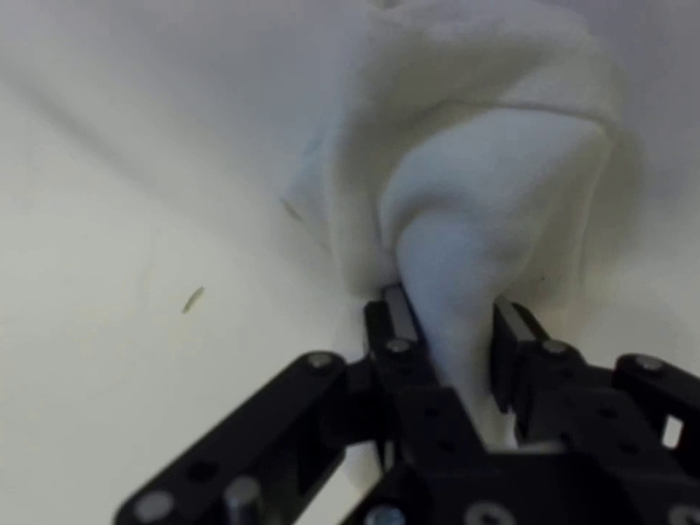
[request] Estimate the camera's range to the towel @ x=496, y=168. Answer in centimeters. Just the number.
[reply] 13.8
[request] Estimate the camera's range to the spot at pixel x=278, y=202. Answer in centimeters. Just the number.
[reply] 17.7
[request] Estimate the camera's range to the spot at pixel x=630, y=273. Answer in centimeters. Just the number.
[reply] 18.7
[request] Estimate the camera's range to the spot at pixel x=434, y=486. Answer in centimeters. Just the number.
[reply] 7.9
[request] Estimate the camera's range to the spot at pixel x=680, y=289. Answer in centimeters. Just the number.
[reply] 18.9
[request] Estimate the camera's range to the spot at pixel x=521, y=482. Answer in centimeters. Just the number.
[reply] 8.4
